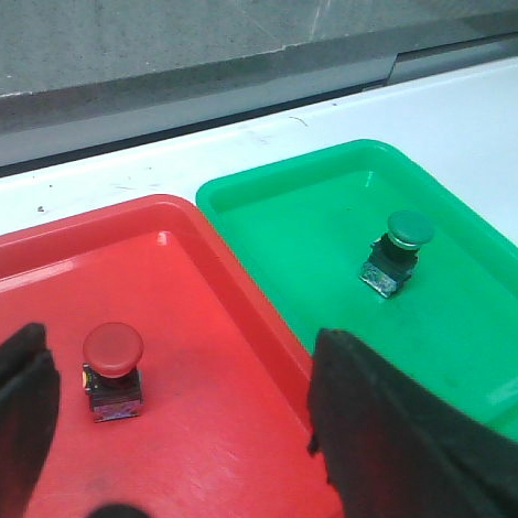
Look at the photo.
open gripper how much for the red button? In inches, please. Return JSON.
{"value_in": 1.4}
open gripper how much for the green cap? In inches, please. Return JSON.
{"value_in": 1.5}
